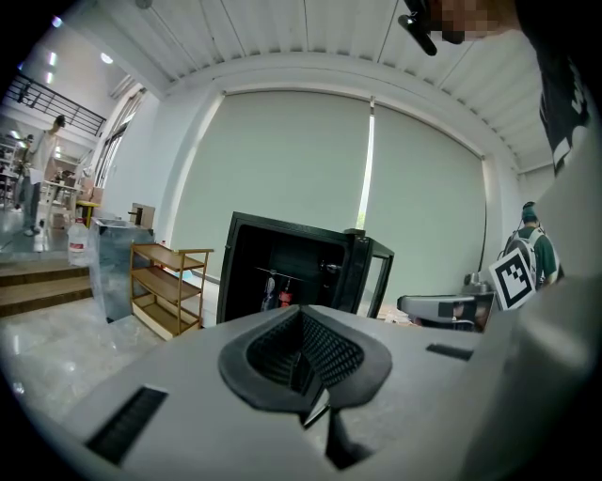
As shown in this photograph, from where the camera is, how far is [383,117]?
110.0cm

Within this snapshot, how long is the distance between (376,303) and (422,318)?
48.1cm

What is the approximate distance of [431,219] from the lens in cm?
105.4

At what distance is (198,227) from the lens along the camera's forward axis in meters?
1.223

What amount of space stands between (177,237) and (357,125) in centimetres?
218.7

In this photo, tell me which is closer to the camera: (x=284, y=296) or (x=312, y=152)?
(x=284, y=296)

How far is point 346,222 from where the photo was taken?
111.9 cm

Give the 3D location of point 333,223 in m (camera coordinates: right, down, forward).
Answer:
(0.270, -0.129, 1.127)

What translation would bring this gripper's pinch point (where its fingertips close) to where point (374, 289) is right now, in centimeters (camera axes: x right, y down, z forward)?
(32.1, 17.1, 45.4)

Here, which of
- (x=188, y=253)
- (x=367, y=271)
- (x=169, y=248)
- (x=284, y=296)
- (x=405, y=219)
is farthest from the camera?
(x=169, y=248)

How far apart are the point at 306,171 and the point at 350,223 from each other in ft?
1.896

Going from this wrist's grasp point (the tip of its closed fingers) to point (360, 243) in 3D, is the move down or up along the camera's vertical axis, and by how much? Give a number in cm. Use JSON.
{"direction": "up", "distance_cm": 4.2}

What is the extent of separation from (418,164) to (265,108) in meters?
1.690

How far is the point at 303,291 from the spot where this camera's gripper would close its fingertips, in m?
0.619

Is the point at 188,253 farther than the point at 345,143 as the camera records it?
No

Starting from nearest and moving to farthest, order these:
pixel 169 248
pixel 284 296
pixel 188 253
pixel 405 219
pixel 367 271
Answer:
pixel 367 271
pixel 284 296
pixel 188 253
pixel 405 219
pixel 169 248

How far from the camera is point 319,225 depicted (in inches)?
44.73

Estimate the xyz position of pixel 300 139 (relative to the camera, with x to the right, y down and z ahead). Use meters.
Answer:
(0.004, -0.926, 1.159)

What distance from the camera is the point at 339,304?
1.131 feet

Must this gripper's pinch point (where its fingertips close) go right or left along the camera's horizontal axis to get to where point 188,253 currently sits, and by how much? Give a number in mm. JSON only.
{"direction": "left", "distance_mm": 717}

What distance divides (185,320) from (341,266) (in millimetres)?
1465

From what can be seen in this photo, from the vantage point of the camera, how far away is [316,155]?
3.758ft

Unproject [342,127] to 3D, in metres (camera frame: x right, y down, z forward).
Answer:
(0.412, -1.081, 1.130)

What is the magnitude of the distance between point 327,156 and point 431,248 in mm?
1285

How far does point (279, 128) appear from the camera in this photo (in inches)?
46.32

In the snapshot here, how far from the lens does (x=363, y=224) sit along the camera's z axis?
1.105 meters

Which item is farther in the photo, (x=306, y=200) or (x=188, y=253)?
(x=306, y=200)
